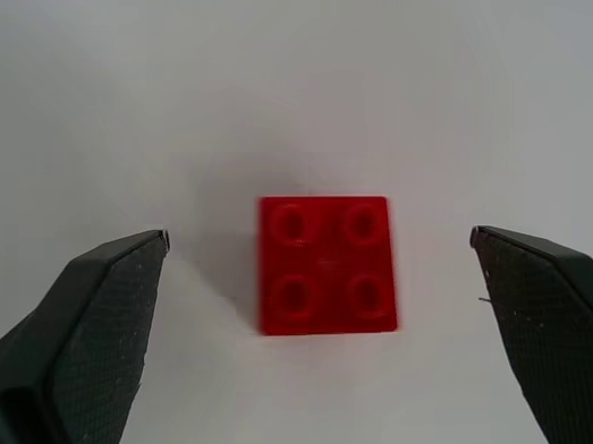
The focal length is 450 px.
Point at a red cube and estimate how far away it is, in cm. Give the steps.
Location: (328, 265)
Edge pixels: (327, 196), (327, 333)
Span in pixels = 333 - 196 = 137 px
Physical span ~ 3.2 cm
Distance from the camera = focal length * physical span / span in pixels = 450 * 3.2 / 137 = 10.5 cm
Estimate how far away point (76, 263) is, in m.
0.074
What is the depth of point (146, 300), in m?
0.090
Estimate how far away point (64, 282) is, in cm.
7.0
